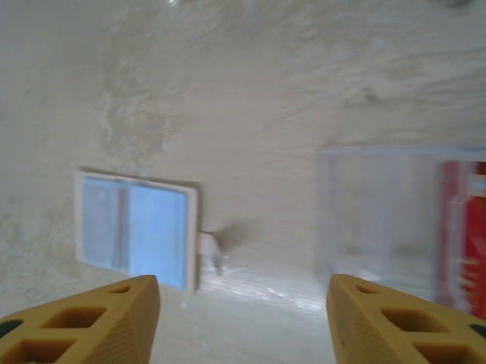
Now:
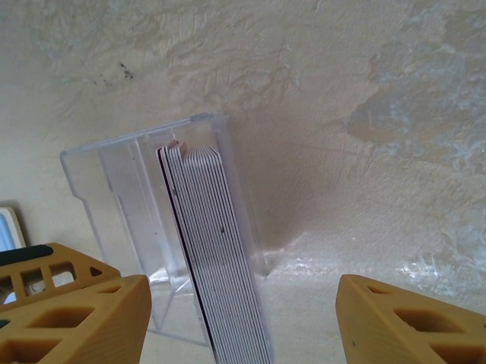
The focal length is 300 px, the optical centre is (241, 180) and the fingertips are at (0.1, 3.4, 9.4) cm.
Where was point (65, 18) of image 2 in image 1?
[322, 42]
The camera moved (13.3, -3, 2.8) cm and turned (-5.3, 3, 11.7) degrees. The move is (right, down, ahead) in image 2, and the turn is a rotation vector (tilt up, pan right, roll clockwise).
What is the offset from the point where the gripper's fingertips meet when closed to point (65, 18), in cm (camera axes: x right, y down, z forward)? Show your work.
In image 1: (322, 42)
Lens distortion: small
Without the rotation = (322, 42) rotated by (5.3, -3, -11.7) degrees = (276, -4)
Disparity in x = 276 - 65 = 211 px
Pixels from centre = 276 - 241 = 35 px
Depth = (focal length * move right - pixels from centre * move ahead) / disparity = (300 * 13.3 - 35 * 2.8) / 211 = (3990 - 98) / 211 = 3892 / 211 = 18.4 cm
Right of the camera = (x - centre x) * depth / focal length = (65 - 241) * 18.4 / 300 = -10.8 cm
Down from the camera = (y - centre y) * depth / focal length = (18 - 180) * 18.4 / 300 = -9.9 cm
From the fingertips = (right, down, depth) - fingertips = (-10.8, -9.9, 18.4) - (0.1, 3.4, 9.4) = (-10.9, -13.3, 9.0) cm
If I closed now, would that point be between the fingertips? no
